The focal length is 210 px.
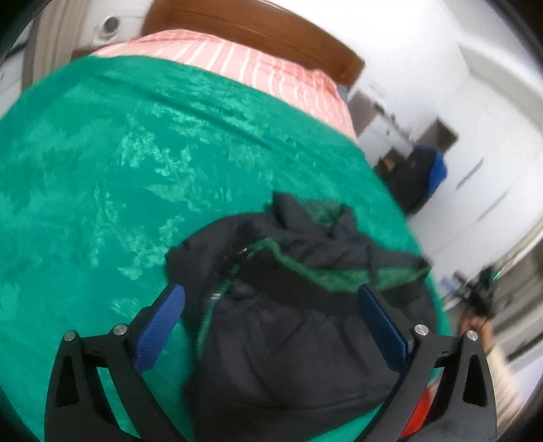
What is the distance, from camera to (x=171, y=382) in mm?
164

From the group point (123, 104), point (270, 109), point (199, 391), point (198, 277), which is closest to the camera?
point (199, 391)

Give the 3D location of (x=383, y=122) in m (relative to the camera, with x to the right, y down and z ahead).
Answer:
(0.996, -0.899, 1.484)

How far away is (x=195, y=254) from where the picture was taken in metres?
0.227

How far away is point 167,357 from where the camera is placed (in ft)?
0.591

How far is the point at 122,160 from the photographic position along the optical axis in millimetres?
287

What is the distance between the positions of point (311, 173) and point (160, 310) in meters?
0.564

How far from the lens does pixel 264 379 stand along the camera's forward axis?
16.0 cm

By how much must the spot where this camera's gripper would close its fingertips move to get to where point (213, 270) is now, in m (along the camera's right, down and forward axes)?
(-0.058, 0.012, 0.086)

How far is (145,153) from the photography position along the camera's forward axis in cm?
32.3

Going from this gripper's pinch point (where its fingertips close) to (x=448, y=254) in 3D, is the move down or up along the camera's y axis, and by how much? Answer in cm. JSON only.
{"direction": "down", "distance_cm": 26.0}

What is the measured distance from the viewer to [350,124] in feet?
4.582

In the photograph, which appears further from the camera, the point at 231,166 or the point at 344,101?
the point at 344,101

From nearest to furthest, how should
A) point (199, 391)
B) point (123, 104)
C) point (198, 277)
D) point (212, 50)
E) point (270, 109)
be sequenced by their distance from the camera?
point (199, 391) < point (198, 277) < point (123, 104) < point (270, 109) < point (212, 50)

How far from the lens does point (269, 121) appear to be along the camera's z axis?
650mm

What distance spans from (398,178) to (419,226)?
0.813 m

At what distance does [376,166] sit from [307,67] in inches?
45.62

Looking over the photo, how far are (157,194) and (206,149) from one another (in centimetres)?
17.4

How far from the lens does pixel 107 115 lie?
1.036 ft

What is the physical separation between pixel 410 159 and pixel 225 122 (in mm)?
1728

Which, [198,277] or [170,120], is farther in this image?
[170,120]

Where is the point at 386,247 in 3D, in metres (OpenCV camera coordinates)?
(0.347, 0.060, 0.552)

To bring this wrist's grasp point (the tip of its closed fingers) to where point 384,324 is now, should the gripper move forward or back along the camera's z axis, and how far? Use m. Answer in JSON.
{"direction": "back", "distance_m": 0.057}

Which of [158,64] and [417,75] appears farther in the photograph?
[417,75]

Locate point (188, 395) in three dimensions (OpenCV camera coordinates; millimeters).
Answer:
(-85, 177, 157)

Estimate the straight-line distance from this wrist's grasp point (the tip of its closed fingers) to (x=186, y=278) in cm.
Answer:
12.4
